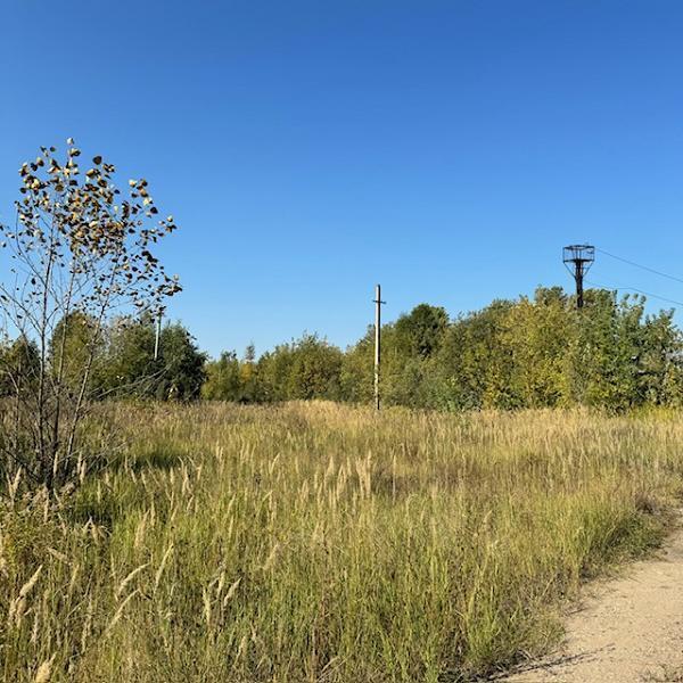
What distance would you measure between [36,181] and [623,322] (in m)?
16.1

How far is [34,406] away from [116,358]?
1.00m

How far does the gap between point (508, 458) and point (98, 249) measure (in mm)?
6358

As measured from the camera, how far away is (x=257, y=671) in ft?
8.67

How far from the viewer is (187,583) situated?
343 centimetres

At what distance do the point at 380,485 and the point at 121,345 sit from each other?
134 inches

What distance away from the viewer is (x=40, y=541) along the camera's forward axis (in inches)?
132

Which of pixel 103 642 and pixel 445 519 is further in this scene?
pixel 445 519

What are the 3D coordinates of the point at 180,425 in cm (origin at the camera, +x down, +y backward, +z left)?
(173, -1187, 332)

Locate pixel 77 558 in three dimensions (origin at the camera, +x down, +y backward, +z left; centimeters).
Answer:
(132, -349, 160)

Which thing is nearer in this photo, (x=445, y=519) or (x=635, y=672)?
(x=635, y=672)

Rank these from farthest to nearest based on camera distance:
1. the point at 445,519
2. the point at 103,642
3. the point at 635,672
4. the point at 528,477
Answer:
the point at 528,477
the point at 445,519
the point at 635,672
the point at 103,642

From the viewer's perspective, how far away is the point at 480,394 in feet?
74.9

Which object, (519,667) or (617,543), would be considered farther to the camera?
(617,543)

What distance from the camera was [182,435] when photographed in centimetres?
1067

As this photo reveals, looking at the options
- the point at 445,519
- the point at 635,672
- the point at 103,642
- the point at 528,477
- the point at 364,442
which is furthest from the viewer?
the point at 364,442

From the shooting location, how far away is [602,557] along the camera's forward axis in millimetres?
4867

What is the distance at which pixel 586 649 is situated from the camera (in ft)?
10.6

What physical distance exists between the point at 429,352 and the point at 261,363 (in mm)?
14682

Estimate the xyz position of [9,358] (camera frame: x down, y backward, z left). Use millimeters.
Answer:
(163, -5664, 3267)

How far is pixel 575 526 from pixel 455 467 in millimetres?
3290

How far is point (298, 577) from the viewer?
11.4 feet

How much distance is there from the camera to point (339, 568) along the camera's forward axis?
3.58m
